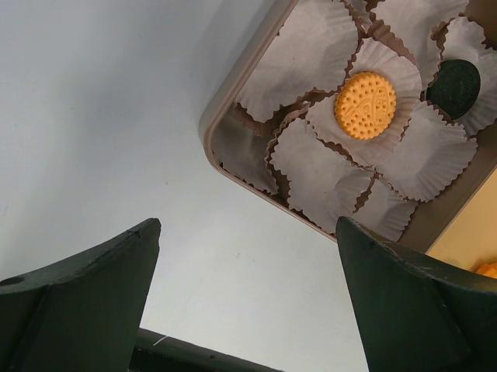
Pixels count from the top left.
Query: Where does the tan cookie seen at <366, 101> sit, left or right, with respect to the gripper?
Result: Compared with the jaws, the tan cookie seen at <366, 101> is off to the right.
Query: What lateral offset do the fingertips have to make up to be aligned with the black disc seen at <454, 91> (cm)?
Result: To be in line with the black disc seen at <454, 91>, the fingertips should slide 16.1 centimeters right.
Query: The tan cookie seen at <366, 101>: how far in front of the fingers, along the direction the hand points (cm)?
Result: The along-axis distance from the fingertips to the tan cookie seen at <366, 101> works out to 10.9 centimeters.
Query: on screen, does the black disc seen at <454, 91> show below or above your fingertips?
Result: The black disc seen at <454, 91> appears above the fingertips in the image.
